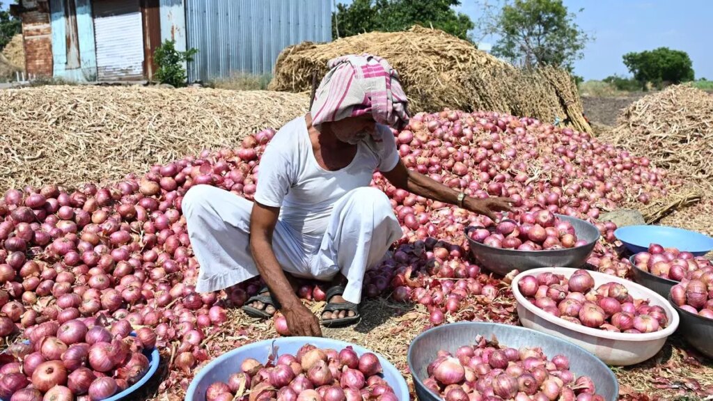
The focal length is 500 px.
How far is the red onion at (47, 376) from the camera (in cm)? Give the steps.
Opposite edges: (32, 383), (65, 367)
True size ≈ 13.2 cm
Apparent size = √((65 − 32)² + (383 − 367)²) = 37 px
Distance = focal length × true size / apparent size = 500 × 13.2 / 37 = 178.4 cm
